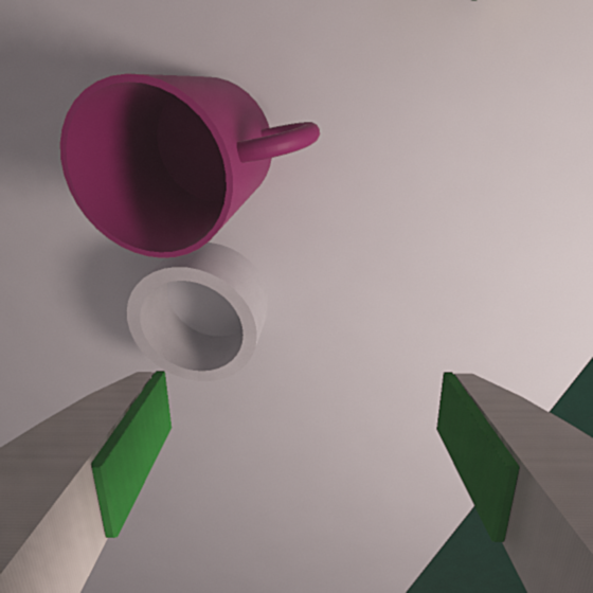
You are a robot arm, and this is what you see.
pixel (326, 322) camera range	33 cm
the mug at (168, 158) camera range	28 cm
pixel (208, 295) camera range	33 cm
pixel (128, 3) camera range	24 cm
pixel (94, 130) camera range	20 cm
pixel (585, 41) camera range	23 cm
